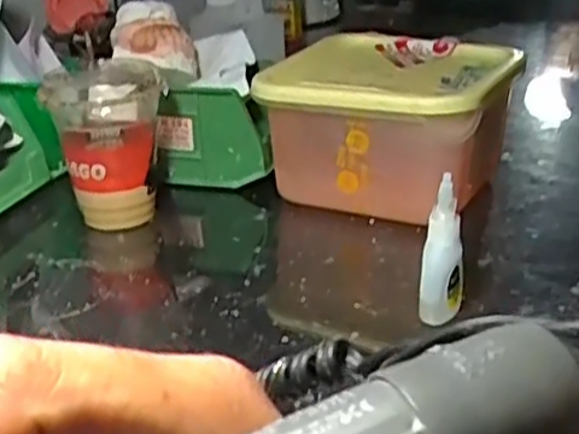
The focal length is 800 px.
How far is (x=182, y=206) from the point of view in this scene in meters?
0.711

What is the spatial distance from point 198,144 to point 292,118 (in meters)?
0.120

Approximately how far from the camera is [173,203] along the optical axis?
0.714 meters

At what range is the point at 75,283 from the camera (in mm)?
551

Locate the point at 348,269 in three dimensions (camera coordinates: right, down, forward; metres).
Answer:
(0.040, 0.036, 0.549)

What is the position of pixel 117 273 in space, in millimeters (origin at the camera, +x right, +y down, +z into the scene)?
(-133, 44, 615)

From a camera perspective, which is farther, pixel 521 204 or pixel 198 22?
pixel 198 22

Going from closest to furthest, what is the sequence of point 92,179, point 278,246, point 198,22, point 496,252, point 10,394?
point 10,394 → point 496,252 → point 92,179 → point 278,246 → point 198,22

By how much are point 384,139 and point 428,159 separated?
1.36 inches

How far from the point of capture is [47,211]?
25.98 inches

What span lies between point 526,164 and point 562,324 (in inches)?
9.25

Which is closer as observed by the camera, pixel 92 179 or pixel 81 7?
pixel 92 179

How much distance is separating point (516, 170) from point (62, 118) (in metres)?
0.363

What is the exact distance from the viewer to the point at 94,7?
0.829m

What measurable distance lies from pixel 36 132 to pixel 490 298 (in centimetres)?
40.3

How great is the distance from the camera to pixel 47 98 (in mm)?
571

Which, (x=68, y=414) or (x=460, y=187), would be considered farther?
(x=460, y=187)

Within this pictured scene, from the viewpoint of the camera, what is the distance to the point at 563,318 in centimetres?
47.0

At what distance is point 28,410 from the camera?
12.7 cm

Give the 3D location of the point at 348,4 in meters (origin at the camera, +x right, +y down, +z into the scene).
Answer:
(0.124, -0.453, 1.700)

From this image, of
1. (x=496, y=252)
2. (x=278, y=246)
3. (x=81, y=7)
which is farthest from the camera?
(x=81, y=7)

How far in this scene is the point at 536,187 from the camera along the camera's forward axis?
2.071ft

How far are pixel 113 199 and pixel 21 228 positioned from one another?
0.308 ft
